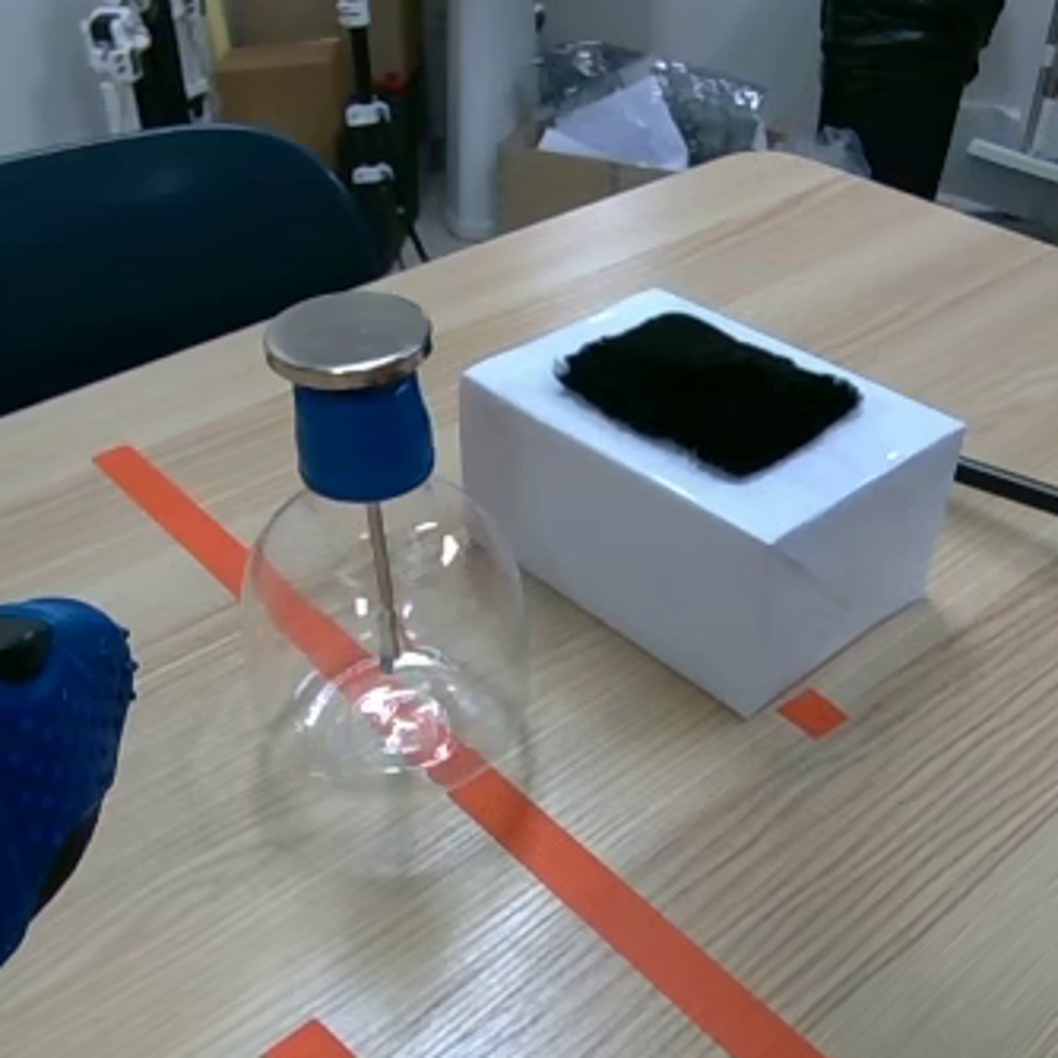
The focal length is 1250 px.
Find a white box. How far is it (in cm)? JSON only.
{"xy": [739, 584], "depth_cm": 41.8}
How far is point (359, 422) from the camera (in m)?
0.347
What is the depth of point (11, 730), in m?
0.099
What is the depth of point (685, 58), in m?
2.446
